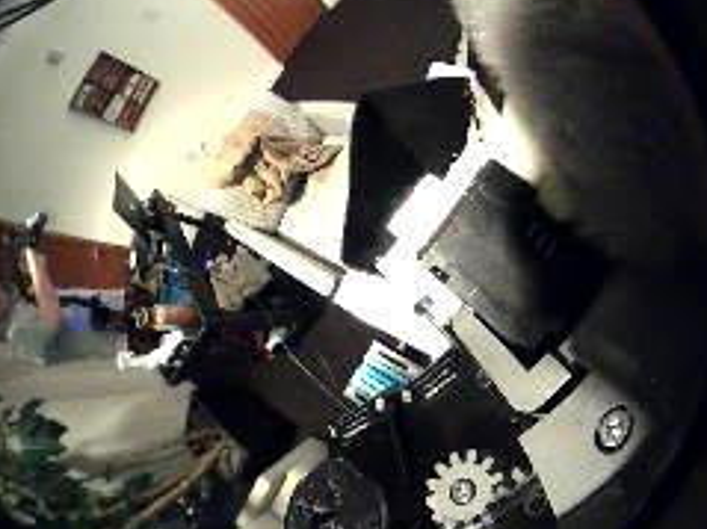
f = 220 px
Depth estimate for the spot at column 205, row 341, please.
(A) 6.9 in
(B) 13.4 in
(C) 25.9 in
(C)
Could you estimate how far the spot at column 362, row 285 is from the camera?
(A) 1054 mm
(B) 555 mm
(B)
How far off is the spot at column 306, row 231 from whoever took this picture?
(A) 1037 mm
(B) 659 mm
(A)
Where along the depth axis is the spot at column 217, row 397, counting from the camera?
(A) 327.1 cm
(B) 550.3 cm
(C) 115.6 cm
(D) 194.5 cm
(C)
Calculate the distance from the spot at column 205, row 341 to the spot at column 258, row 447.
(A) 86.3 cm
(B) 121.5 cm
(A)
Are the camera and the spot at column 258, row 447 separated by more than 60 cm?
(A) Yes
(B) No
(A)
